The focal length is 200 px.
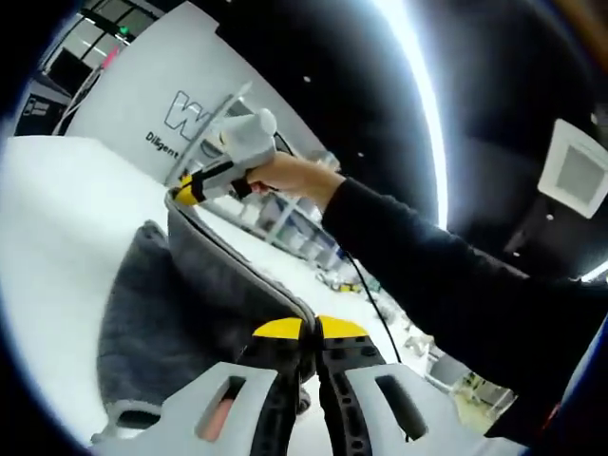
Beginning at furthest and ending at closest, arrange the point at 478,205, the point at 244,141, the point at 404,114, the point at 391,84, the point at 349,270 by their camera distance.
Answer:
the point at 349,270
the point at 478,205
the point at 404,114
the point at 391,84
the point at 244,141

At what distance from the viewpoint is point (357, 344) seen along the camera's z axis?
0.074 m

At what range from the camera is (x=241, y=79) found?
2.165m

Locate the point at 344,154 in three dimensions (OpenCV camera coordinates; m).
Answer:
(0.706, -1.367, 3.620)

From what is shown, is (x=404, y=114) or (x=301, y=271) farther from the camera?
(x=404, y=114)

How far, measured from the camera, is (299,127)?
313.3cm

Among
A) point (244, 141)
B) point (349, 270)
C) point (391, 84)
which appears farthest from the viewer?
point (349, 270)

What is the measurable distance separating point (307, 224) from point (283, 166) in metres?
3.830

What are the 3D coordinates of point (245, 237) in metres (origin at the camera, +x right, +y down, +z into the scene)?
(-0.314, 0.059, 0.991)

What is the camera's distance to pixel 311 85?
90.42 inches

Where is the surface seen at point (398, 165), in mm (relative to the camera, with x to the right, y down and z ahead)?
(1584, -1050, 3132)

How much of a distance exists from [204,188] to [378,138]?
122.00 inches

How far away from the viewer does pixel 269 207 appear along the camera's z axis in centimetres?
326.2

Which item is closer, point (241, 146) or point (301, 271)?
point (241, 146)

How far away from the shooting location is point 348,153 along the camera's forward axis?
3.526 meters

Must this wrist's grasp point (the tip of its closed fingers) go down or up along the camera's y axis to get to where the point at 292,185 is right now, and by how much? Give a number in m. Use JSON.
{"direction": "up", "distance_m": 0.109}

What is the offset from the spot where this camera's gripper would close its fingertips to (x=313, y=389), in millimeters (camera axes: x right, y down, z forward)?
(11, 161, 74)

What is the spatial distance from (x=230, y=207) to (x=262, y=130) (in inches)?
96.38

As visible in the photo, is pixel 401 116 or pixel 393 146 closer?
pixel 401 116

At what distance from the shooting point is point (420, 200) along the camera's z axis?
12.151 ft

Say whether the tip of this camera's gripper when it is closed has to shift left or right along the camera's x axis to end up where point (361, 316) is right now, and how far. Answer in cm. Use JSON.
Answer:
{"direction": "right", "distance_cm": 24.0}

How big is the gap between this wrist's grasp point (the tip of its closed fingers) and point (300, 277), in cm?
79.3

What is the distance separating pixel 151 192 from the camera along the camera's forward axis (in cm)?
55.1

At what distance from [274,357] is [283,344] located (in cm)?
1.1

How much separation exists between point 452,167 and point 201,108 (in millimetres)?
3594

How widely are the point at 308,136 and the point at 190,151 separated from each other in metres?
2.183

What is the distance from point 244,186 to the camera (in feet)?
0.874
